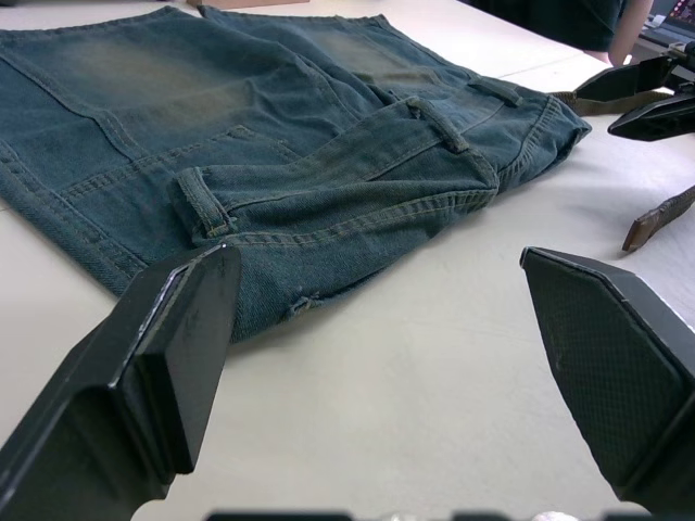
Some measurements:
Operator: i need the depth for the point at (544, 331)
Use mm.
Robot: 92 millimetres
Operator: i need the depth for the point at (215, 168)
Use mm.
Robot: 255 millimetres
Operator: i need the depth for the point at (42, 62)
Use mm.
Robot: 340 millimetres
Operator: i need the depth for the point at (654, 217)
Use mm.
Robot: 313 millimetres
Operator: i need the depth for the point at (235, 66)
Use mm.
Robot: 381 millimetres
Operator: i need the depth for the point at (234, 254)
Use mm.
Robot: 98 millimetres
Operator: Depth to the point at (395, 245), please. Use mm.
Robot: 260 millimetres
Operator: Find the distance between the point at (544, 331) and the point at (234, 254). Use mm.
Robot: 71 millimetres
